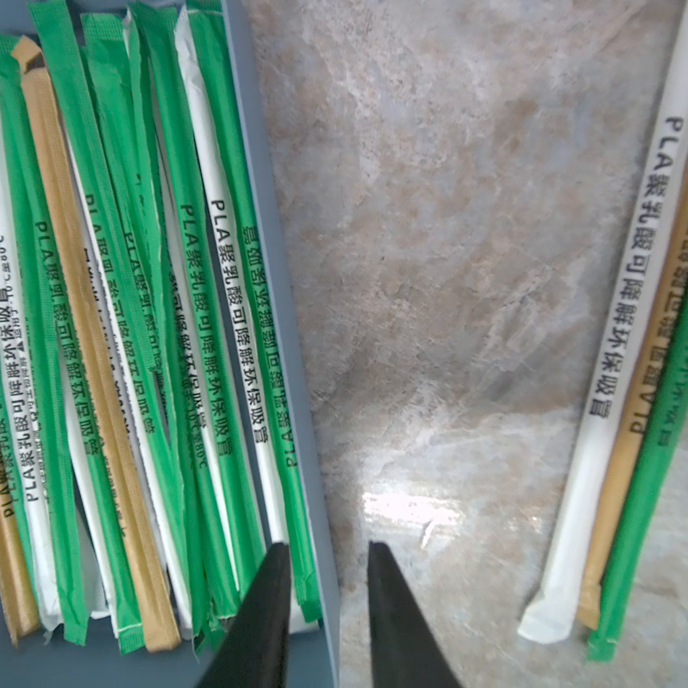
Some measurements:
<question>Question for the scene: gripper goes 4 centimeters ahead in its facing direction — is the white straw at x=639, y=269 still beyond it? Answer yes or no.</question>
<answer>yes</answer>
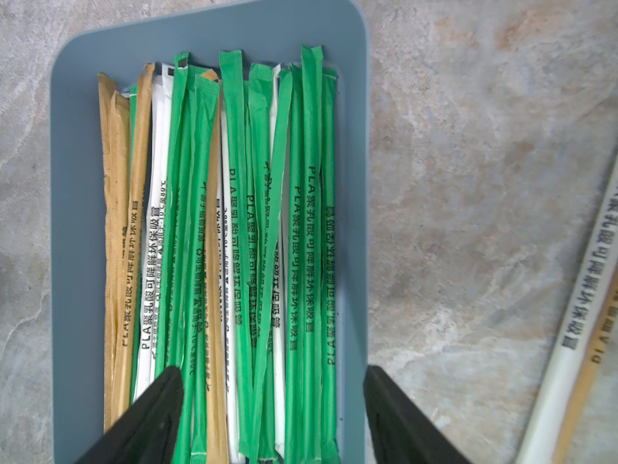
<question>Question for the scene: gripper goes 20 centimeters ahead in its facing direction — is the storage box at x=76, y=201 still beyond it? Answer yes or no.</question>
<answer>no</answer>
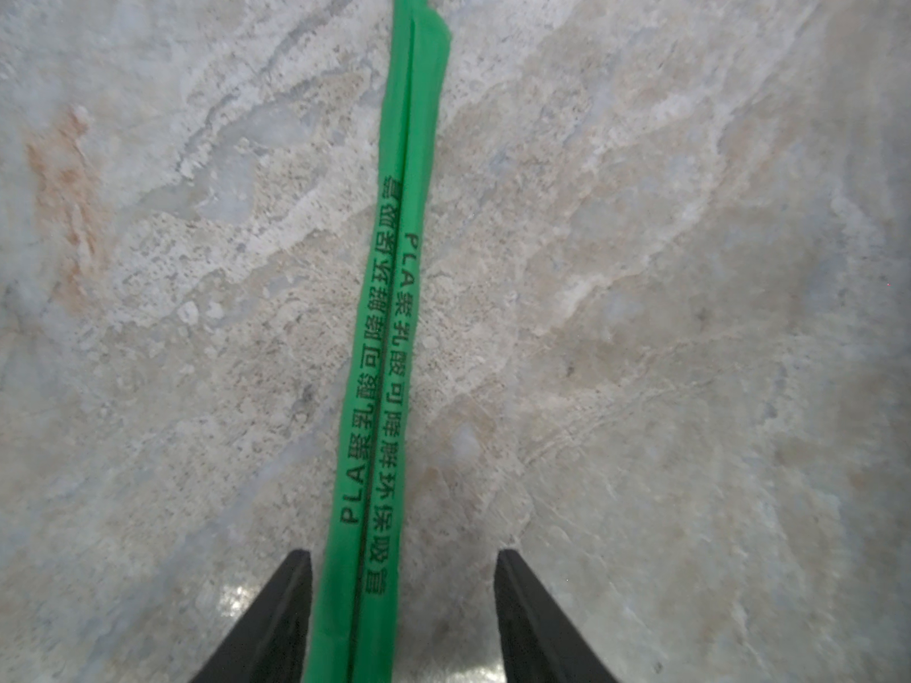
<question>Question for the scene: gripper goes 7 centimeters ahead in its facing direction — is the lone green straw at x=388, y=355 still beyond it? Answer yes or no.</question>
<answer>no</answer>
